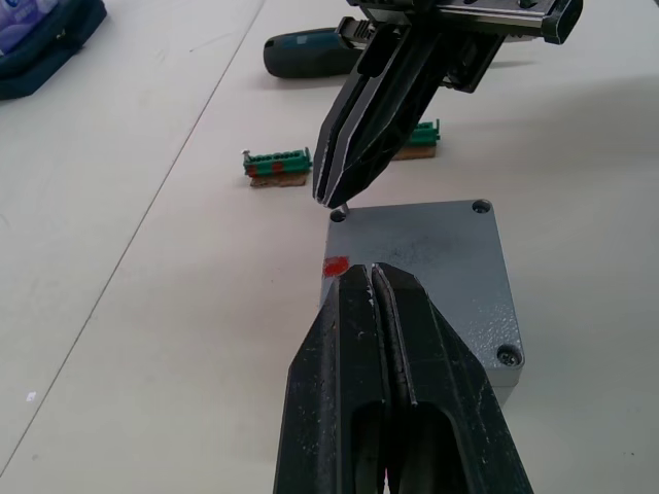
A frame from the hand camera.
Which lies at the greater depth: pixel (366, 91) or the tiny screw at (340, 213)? the tiny screw at (340, 213)
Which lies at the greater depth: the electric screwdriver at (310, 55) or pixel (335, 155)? the electric screwdriver at (310, 55)
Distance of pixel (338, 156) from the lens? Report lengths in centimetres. 16.5 cm
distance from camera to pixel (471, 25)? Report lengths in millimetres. 140 mm
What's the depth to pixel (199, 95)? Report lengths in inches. 14.2 in
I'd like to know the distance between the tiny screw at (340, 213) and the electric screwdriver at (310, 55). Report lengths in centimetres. 18.8 cm
